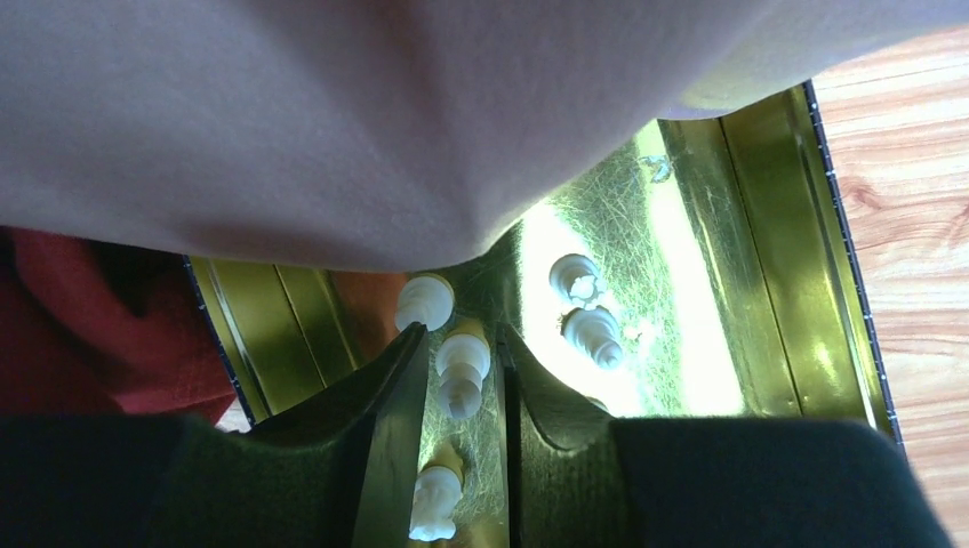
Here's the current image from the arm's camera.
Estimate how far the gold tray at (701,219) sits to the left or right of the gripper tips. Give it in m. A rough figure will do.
right: 0.09

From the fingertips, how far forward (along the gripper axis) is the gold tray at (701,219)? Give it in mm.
47

